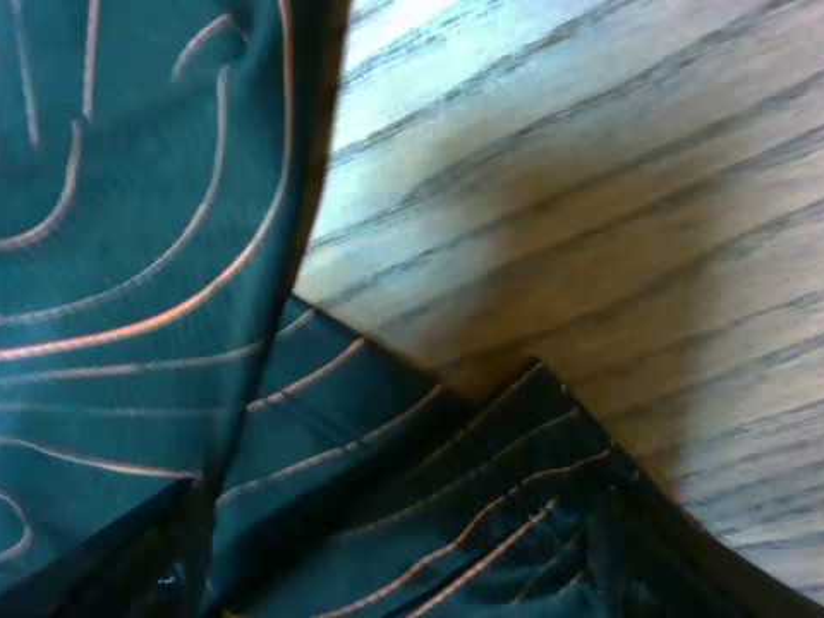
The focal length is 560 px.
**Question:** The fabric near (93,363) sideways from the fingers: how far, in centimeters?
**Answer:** 5.5 centimeters left.

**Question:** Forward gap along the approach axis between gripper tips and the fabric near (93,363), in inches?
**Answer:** 0.5 inches.

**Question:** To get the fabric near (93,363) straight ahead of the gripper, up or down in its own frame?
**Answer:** Up.

